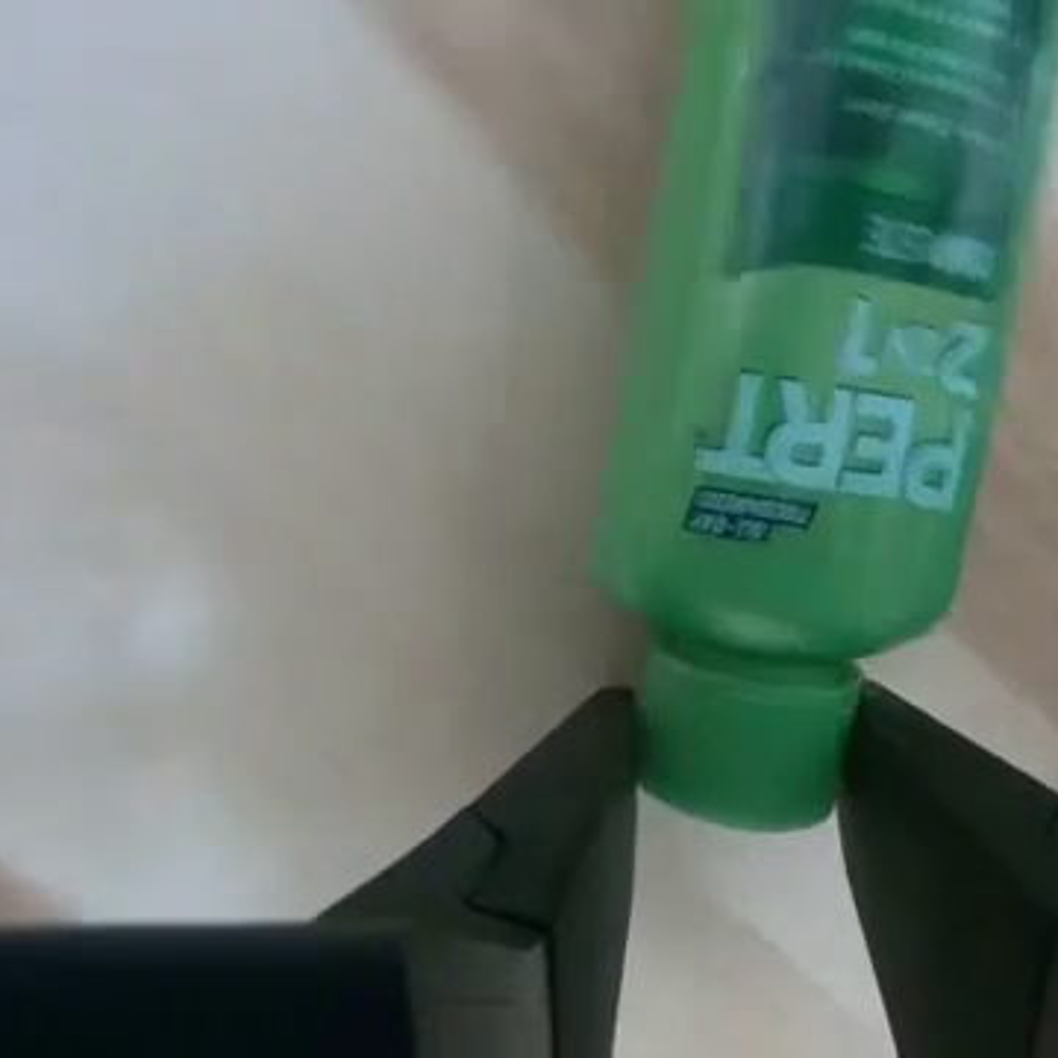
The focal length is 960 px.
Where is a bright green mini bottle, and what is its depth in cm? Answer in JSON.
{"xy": [839, 327], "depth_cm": 8.9}
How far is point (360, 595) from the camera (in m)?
0.109
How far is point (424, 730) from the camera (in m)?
0.113
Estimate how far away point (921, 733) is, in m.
0.088
